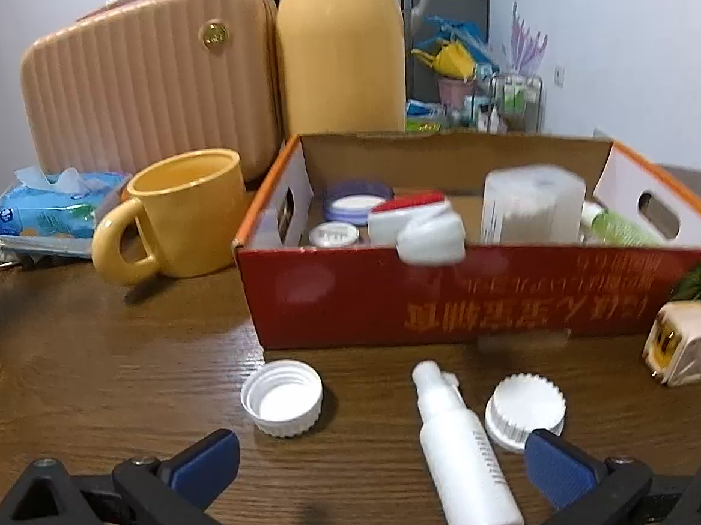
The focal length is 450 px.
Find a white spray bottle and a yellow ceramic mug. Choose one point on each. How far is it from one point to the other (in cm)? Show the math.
White spray bottle: pixel (483, 516), depth ≈ 14.8 cm
Yellow ceramic mug: pixel (190, 200), depth ≈ 29.5 cm
Gap across the image ≈ 23.6 cm
Depth gap = 29.5 - 14.8 = 14.7 cm
Total distance = √(gap across the image² + depth gap²) = √(23.6² + 14.7²) = 27.8 cm
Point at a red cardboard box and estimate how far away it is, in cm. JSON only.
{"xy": [310, 297], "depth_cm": 23.8}
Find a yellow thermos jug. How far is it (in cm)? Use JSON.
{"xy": [340, 26], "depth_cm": 36.6}
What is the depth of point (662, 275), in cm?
23.2
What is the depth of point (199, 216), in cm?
30.6
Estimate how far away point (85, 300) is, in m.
0.315
